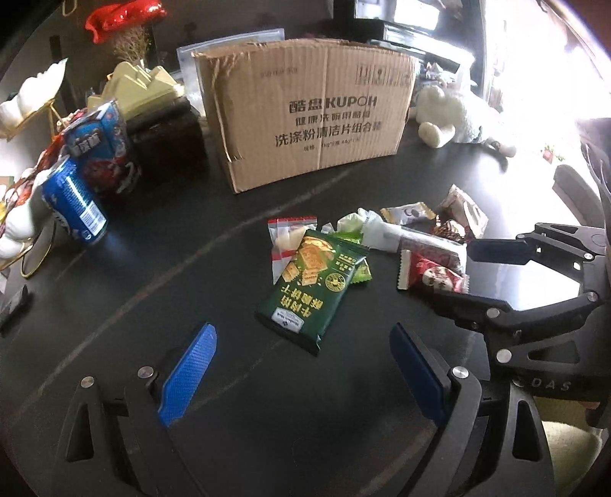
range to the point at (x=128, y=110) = 24.5 centimetres.
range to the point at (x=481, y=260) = 14.4 centimetres.
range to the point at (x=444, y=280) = 16.0 centimetres.
